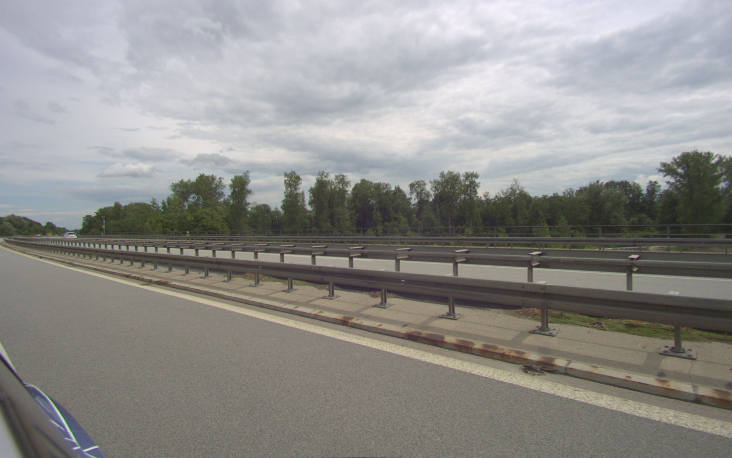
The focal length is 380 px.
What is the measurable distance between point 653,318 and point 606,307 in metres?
0.41

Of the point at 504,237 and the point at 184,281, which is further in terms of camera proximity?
the point at 504,237

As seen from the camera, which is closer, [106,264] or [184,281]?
[184,281]

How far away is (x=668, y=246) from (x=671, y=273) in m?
12.6

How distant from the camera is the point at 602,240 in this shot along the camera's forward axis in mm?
16479

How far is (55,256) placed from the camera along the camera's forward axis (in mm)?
25219

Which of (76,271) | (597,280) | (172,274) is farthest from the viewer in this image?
(76,271)

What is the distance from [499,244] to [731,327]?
16.6m

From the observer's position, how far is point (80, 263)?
1923 cm

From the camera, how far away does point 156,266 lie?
50.0 feet

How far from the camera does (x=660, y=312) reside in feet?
12.6

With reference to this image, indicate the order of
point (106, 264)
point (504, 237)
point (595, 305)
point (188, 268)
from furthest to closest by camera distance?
point (504, 237), point (106, 264), point (188, 268), point (595, 305)

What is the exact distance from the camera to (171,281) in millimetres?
11363

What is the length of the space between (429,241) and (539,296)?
17.8 m

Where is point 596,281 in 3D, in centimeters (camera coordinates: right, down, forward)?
(521, 115, 839)

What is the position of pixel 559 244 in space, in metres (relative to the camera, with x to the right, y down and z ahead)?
(9.24, 0.74, 17.66)

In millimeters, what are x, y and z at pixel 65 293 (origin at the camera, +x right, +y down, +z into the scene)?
(-7668, 1665, 9889)

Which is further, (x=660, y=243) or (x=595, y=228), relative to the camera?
(x=595, y=228)

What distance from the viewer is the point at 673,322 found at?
372cm

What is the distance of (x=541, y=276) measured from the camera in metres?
9.43

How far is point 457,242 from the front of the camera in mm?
21041

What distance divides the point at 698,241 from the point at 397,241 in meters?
14.1

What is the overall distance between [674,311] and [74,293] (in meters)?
12.2
